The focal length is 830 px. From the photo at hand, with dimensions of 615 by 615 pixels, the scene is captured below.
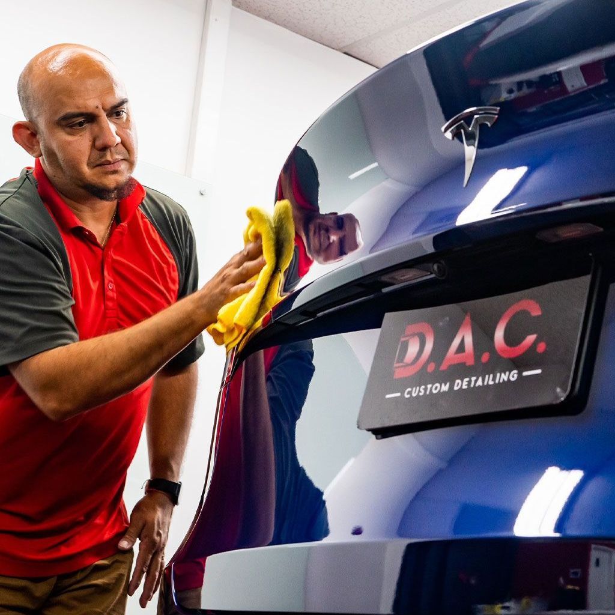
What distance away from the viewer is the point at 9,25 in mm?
2623

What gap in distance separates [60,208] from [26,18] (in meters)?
1.45

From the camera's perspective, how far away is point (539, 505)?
0.58m

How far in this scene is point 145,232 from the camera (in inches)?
62.7

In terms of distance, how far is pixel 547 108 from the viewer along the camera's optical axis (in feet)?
2.23

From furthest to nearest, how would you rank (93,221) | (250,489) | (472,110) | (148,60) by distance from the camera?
(148,60)
(93,221)
(250,489)
(472,110)

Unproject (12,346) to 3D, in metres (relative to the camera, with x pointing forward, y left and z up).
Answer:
(1.28, 0.45, -0.06)

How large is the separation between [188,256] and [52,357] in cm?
47

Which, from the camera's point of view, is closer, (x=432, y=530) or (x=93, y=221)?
(x=432, y=530)

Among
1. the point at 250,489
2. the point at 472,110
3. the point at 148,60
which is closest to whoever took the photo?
the point at 472,110

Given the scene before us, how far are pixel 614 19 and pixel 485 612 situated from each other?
0.45 m

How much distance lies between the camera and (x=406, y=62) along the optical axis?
2.65 ft

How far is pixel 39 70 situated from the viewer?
1587mm

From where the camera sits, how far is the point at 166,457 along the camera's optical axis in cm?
161

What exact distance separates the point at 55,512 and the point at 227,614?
751 millimetres

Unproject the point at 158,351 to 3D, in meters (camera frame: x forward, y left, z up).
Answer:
(1.21, 0.22, -0.06)

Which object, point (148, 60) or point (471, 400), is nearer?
point (471, 400)

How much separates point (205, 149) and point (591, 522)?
2.60 meters

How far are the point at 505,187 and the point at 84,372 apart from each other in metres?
0.76

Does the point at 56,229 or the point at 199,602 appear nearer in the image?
the point at 199,602

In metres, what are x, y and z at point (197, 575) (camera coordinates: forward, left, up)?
(0.84, 0.11, -0.27)

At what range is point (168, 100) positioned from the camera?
9.68ft

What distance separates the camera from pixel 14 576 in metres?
1.39
